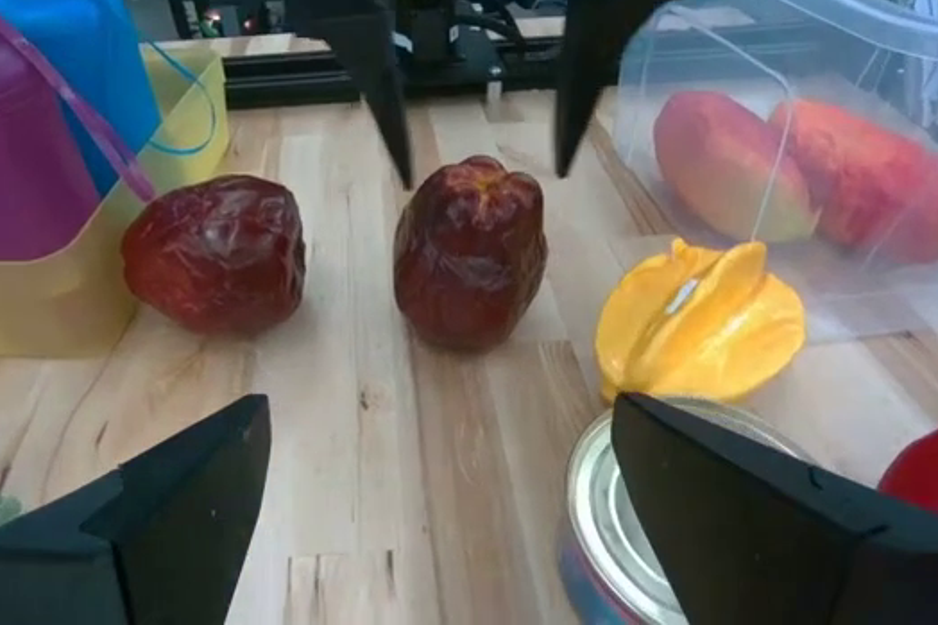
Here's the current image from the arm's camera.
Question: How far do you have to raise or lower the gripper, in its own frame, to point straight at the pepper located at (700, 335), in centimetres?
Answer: The TCP, moving up or down in the tool frame to center on the pepper located at (700, 335), needs to go 3.1cm down.

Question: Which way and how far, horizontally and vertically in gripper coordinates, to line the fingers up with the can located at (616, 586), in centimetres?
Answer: The alignment correction needed for the can located at (616, 586) in the end effector's frame is 5.0cm right and 7.3cm down.

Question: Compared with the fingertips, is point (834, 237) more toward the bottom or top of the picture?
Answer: Point (834, 237) is nearer the top of the picture than the fingertips.

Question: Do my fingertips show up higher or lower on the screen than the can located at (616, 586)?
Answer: The fingertips are higher in the photo.

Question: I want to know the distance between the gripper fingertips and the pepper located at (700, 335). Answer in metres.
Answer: The fingertips are 0.157m from the pepper located at (700, 335).

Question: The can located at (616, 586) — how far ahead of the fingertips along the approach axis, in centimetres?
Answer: Close to 2.8cm.

